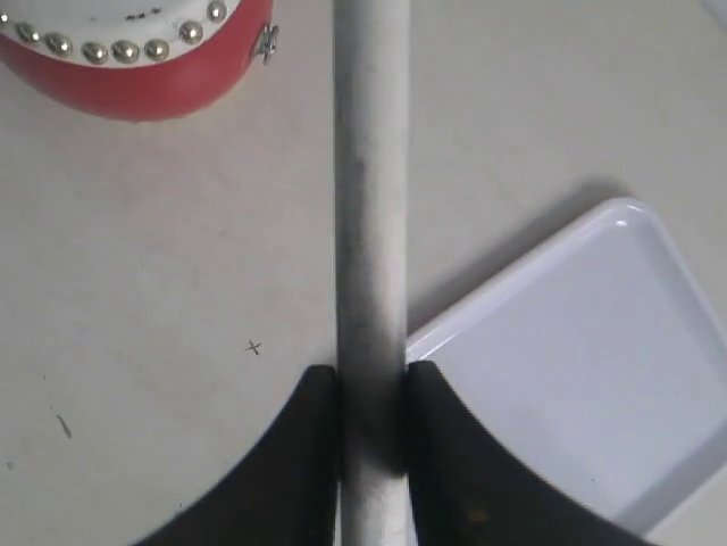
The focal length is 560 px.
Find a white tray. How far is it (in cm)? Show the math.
Pixel: (586, 355)
Edges: (516, 264), (683, 501)
Apparent span = sqrt((683 - 516)^2 + (501 - 264)^2) = 290 px
True span: about 19.6 cm
Distance = focal length * true span / apparent span = 560 * 19.6 / 290 = 37.8 cm
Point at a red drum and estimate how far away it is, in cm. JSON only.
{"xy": [157, 61], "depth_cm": 22.5}
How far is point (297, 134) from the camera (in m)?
0.336
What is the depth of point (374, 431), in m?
0.107
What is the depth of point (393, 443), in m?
0.108
